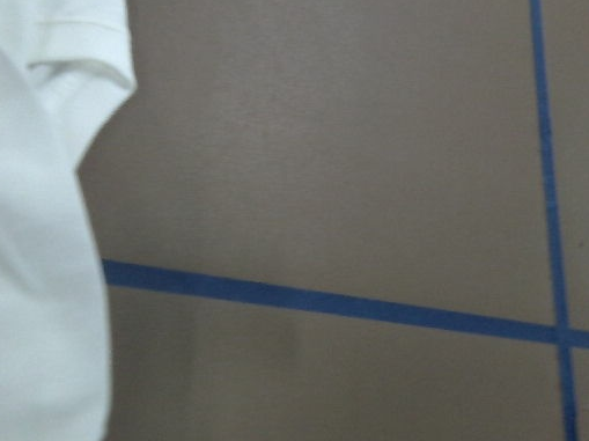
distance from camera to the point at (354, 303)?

roughly 25.4 centimeters

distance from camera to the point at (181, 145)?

roughly 24.4 centimeters

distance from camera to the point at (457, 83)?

roughly 31.5 centimeters

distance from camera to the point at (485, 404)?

roughly 26.5 centimeters

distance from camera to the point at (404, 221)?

roughly 27.6 centimeters

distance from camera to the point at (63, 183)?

roughly 20.3 centimeters

